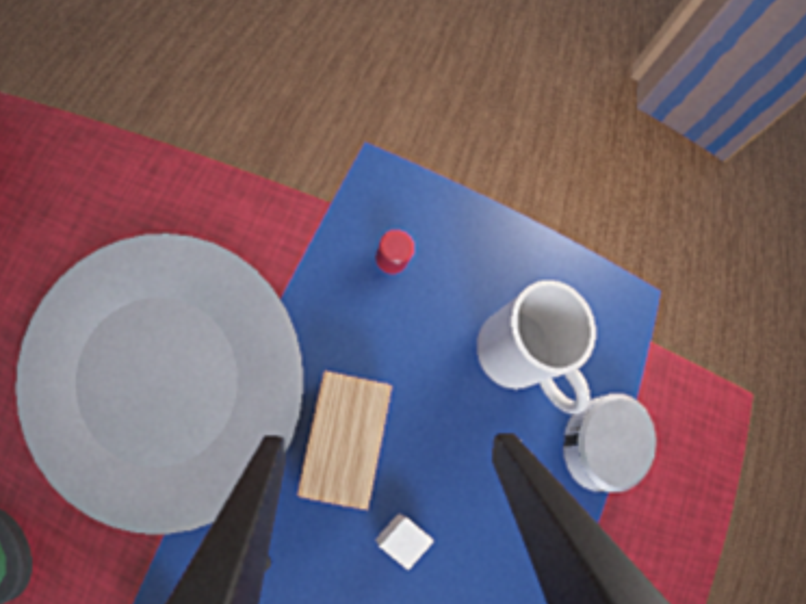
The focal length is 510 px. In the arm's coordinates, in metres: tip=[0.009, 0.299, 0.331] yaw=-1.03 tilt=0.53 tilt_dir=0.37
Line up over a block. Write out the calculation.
Block: pixel (345, 440)
Spot straight below the gripper: (333, 453)
Gap right in the image ≈ 0.009 m
Gap up in the image ≈ 0.010 m
Image right, in the arm's axes = (cos(yaw), sin(yaw)) = (cos(-1.03), sin(-1.03)) = (0.515, -0.857)
Image up, in the arm's axes = (-sin(yaw), cos(yaw)) = (0.857, 0.515)
Move = gap right × image right + gap up × image up = 0.009 × (0.515, -0.857) + 0.010 × (0.857, 0.515) = (0.013, -0.003) m
Goal = tip + move = (0.009, 0.299) + (0.013, -0.003) = (0.022, 0.296) m
Length of the move = √(0.013² + (-0.003)²) = 0.013 m
Lined up before moving (within 0.02 m)? 0.013 < 0.02, so yes
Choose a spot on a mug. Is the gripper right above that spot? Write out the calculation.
Mug: pixel (547, 336)
Spot straight below the gripper: (333, 453)
Gap right in the image ≈ 0.192 m
Gap up in the image ≈ 0.098 m
Image right, in the arm's axes = (cos(yaw), sin(yaw)) = (cos(-1.03), sin(-1.03)) = (0.515, -0.857)
Image up, in the arm's axes = (-sin(yaw), cos(yaw)) = (0.857, 0.515)
Move = gap right × image right + gap up × image up = 0.192 × (0.515, -0.857) + 0.098 × (0.857, 0.515) = (0.183, -0.114) m
Goal = tip + move = (0.009, 0.299) + (0.183, -0.114) = (0.192, 0.185) m
Length of the move = √(0.183² + (-0.114)²) = 0.216 m
Lined up (within 0.02 m)? 0.216 ≥ 0.02, so no
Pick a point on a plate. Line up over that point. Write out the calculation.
Plate: pixel (157, 382)
Spot straight below the gripper: (333, 453)
Gap right in the image ≈ -0.143 m
Gap up in the image ≈ 0.053 m
Image right, in the arm's axes = (cos(yaw), sin(yaw)) = (cos(-1.03), sin(-1.03)) = (0.515, -0.857)
Image up, in the arm's axes = (-sin(yaw), cos(yaw)) = (0.857, 0.515)
Move = gap right × image right + gap up × image up = -0.143 × (0.515, -0.857) + 0.053 × (0.857, 0.515) = (-0.028, 0.150) m
Goal = tip + move = (0.009, 0.299) + (-0.028, 0.150) = (-0.019, 0.449) m
Length of the move = √((-0.028)² + 0.150²) = 0.153 m
Lined up before moving (within 0.02 m)? 0.153 ≥ 0.02, so no
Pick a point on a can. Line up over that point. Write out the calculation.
Can: pixel (609, 444)
Spot straight below the gripper: (333, 453)
Gap right in the image ≈ 0.233 m
Gap up in the image ≈ -0.002 m
Image right, in the arm's axes = (cos(yaw), sin(yaw)) = (cos(-1.03), sin(-1.03)) = (0.515, -0.857)
Image up, in the arm's axes = (-sin(yaw), cos(yaw)) = (0.857, 0.515)
Move = gap right × image right + gap up × image up = 0.233 × (0.515, -0.857) + (-0.002) × (0.857, 0.515) = (0.118, -0.201) m
Goal = tip + move = (0.009, 0.299) + (0.118, -0.201) = (0.127, 0.098) m
Length of the move = √(0.118² + (-0.201)²) = 0.233 m
Lined up before moving (within 0.02 m)? 0.233 ≥ 0.02, so no
